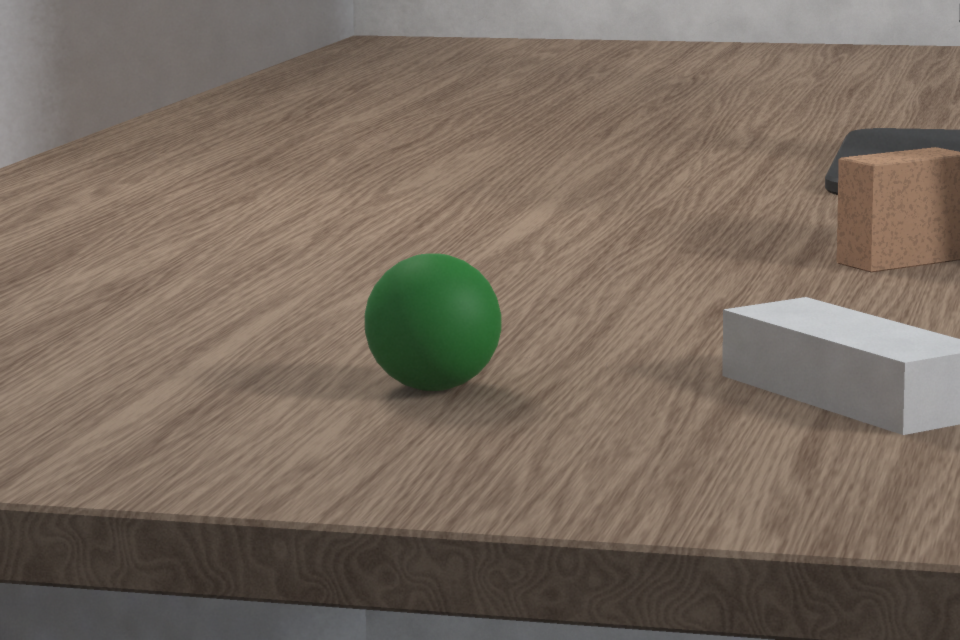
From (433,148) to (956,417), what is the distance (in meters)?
0.75

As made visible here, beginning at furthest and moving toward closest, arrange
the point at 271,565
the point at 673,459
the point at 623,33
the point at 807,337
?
the point at 623,33, the point at 807,337, the point at 673,459, the point at 271,565

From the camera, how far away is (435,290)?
103.9cm

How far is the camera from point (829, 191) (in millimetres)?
1525

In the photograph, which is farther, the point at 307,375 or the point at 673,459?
the point at 307,375

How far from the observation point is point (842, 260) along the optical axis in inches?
51.73

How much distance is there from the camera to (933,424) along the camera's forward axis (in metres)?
1.00

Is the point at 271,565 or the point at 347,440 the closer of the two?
the point at 271,565

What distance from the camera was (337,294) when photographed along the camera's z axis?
125.7 cm

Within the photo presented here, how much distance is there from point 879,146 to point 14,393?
0.73 meters

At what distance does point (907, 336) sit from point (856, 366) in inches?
1.24

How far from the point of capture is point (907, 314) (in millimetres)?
1201

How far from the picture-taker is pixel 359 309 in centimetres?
122.3

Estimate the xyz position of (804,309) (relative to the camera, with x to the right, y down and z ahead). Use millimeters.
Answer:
(136, -4, 1080)

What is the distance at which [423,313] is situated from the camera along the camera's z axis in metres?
1.04

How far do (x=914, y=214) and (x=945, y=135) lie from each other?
390 millimetres

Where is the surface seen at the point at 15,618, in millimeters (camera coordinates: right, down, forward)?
(-307, 197, 1701)
